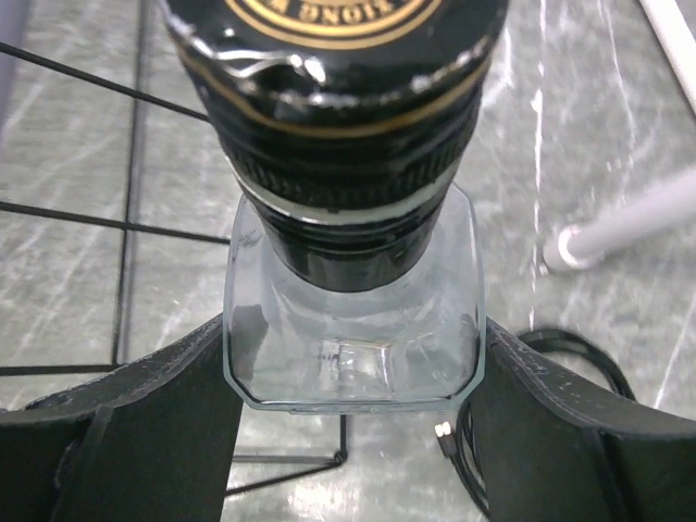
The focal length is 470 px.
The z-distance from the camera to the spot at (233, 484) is 16 inches.
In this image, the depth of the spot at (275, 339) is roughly 5 inches.
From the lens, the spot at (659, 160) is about 17 inches away.
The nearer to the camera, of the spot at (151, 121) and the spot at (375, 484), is the spot at (375, 484).
